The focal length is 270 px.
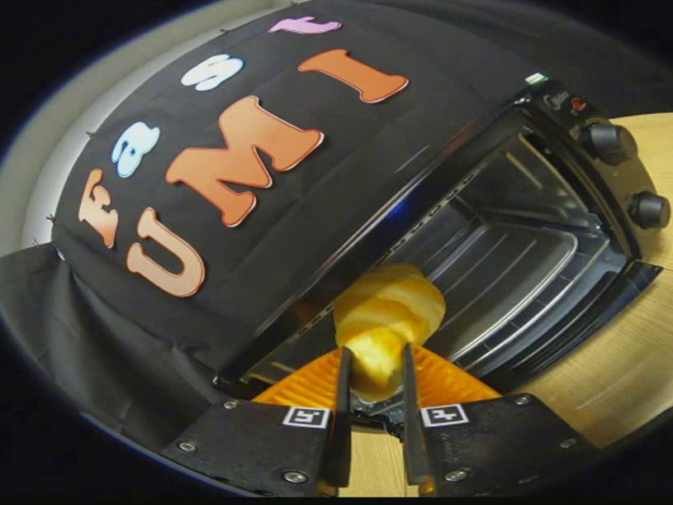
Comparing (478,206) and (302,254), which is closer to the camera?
(478,206)

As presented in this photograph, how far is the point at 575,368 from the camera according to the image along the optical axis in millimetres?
126

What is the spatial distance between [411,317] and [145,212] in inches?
31.79

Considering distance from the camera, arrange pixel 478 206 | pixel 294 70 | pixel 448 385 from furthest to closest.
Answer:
pixel 294 70 > pixel 478 206 > pixel 448 385

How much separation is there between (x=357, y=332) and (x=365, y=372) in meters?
0.03

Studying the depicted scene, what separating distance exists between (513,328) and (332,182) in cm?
54.1

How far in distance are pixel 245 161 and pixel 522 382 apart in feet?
2.31

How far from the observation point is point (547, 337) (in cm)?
15.6

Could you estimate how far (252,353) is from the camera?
163 millimetres

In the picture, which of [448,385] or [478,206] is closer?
[448,385]

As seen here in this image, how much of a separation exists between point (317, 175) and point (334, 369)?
0.57 metres

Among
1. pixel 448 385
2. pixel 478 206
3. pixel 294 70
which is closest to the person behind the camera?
pixel 448 385

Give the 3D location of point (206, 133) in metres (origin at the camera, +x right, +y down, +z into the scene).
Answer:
(-0.356, -0.356, 0.588)

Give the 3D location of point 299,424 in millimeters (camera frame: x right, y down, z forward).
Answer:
(-14, 61, 67)

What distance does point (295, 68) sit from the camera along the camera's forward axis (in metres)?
0.53

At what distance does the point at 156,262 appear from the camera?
69.3 centimetres

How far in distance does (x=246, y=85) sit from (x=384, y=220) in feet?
2.31

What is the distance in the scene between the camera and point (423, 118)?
0.55 metres

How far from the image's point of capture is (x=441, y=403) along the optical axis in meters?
0.08

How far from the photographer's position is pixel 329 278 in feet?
0.45

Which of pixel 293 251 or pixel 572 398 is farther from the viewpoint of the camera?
pixel 293 251

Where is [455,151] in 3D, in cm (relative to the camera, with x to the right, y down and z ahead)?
(5.7, -5.8, 11.5)

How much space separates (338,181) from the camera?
0.62 meters
